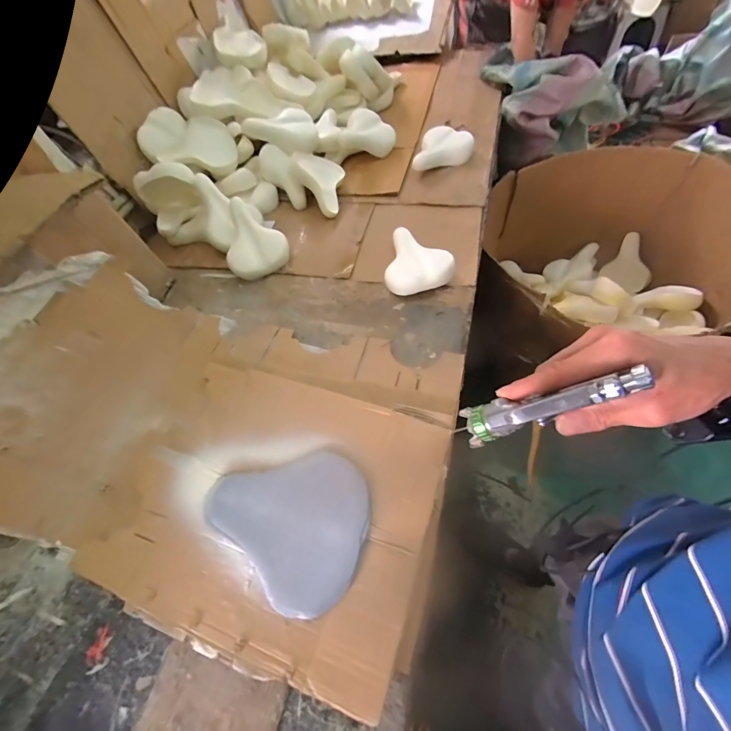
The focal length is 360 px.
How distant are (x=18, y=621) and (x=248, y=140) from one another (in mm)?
1530

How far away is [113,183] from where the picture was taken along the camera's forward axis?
1.254 m

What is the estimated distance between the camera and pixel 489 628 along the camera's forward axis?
3.938 feet

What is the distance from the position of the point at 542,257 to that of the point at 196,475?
1.717 metres

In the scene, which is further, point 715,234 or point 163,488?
point 715,234

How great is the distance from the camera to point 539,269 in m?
1.806

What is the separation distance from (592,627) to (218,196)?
4.520ft

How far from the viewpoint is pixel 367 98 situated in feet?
5.288

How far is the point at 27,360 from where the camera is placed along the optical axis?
72.2 centimetres

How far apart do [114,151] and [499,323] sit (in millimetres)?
1459

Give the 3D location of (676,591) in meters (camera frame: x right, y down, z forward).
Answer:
(0.288, 0.210, 0.332)

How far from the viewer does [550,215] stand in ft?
4.985

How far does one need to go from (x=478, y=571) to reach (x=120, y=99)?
2063 millimetres

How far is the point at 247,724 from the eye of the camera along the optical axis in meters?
0.548

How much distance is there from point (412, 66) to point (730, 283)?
1743 mm

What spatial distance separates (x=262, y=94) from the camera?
4.602 ft

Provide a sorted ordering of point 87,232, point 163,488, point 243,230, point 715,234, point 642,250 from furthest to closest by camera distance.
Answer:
1. point 642,250
2. point 715,234
3. point 243,230
4. point 87,232
5. point 163,488

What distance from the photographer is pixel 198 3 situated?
1.524 meters

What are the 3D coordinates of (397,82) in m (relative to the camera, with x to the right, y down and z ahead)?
(0.151, -1.356, 1.715)

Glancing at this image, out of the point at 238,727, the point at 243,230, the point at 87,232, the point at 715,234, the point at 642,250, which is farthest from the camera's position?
the point at 642,250

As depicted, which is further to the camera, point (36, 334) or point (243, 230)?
point (243, 230)

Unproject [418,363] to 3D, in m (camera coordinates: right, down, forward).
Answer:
(0.126, -0.005, 0.845)

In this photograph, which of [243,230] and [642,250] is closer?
[243,230]
